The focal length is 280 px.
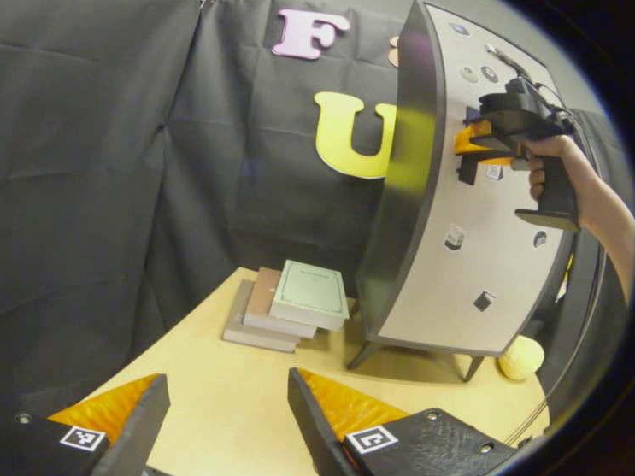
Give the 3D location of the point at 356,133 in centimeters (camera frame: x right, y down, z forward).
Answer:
(14.8, -37.6, 83.1)

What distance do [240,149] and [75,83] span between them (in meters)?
0.572

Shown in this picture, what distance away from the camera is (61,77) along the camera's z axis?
325 millimetres

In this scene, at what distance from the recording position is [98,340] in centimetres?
66.0

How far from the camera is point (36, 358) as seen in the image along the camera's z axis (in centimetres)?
39.5

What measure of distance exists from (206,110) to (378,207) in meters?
0.682

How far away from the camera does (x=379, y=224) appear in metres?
0.733

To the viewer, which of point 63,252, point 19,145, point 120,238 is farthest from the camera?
point 120,238

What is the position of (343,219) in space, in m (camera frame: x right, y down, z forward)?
(0.087, -0.067, 0.877)

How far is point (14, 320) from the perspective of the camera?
336mm

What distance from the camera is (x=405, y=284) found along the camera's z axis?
1.515 ft

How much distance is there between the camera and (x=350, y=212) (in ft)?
2.858

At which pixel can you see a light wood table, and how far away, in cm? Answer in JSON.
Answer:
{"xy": [231, 426], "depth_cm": 31.3}

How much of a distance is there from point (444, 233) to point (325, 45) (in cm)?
85.5

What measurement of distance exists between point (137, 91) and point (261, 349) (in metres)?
0.905

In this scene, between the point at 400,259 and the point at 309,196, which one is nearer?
the point at 400,259

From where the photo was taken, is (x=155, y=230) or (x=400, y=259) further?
(x=155, y=230)

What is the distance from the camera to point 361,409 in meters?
0.097
